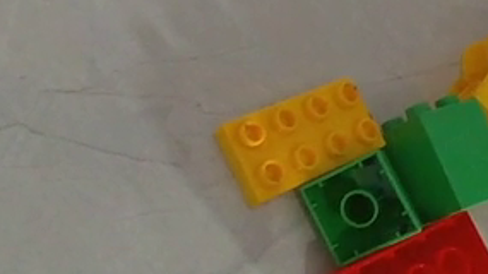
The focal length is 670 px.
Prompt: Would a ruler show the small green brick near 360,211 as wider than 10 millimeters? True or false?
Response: true

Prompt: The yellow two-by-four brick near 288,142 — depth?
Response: 25.0 centimeters

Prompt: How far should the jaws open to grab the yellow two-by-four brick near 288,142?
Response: 3.0 centimeters

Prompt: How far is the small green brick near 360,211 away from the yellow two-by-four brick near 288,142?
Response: 3.6 centimeters

